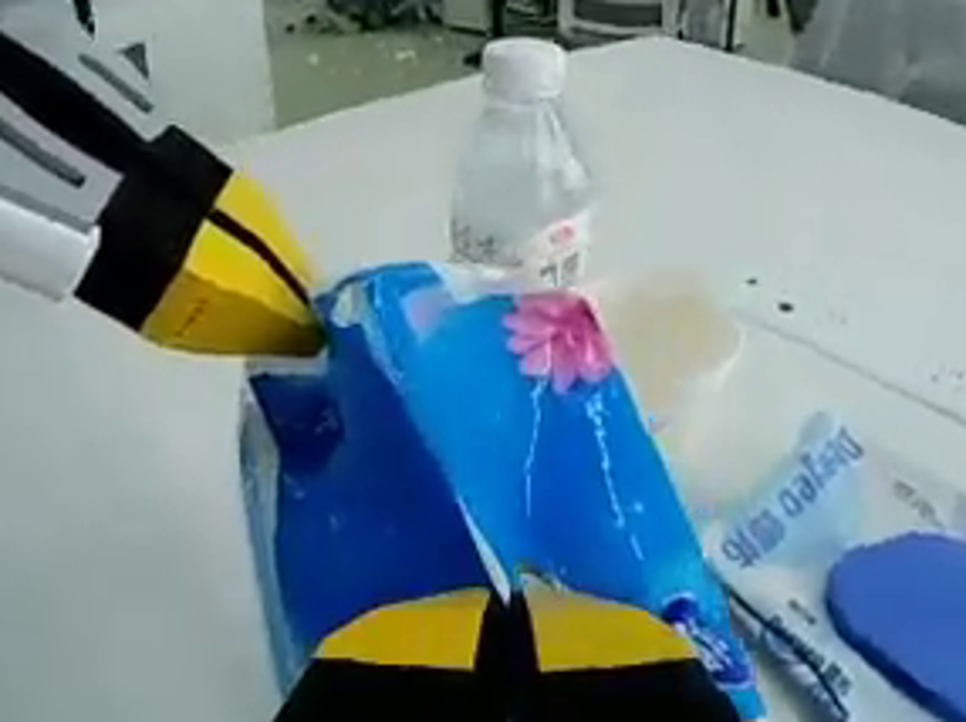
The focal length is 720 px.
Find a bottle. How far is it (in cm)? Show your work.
Pixel: (518, 217)
Endpoints: (468, 152), (585, 171)
Span in the image = sqrt((585 - 468)^2 + (171 - 152)^2) = 119 px
True span ≈ 4.9 cm
Distance from the camera = focal length * true span / span in the image = 720 * 4.9 / 119 = 29.6 cm
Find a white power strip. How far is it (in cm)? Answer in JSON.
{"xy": [812, 318], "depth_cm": 41.8}
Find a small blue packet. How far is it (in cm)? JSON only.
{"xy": [842, 497], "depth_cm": 27.2}
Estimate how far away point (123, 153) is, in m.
0.17
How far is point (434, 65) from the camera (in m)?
3.55
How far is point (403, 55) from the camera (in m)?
3.73
